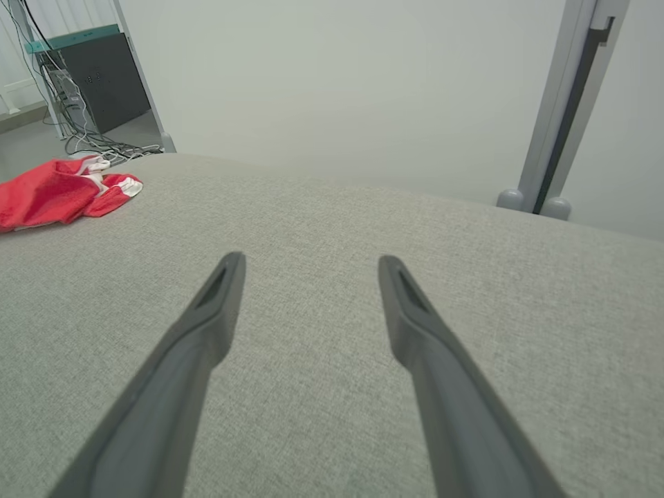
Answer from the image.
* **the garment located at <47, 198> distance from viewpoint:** 0.361m
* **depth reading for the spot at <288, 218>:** 0.342m
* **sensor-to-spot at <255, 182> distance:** 0.431m
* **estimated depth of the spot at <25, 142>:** 2.080m
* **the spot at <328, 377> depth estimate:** 0.198m
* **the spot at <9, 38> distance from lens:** 2.257m
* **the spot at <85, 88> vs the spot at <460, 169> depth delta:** 1.120m
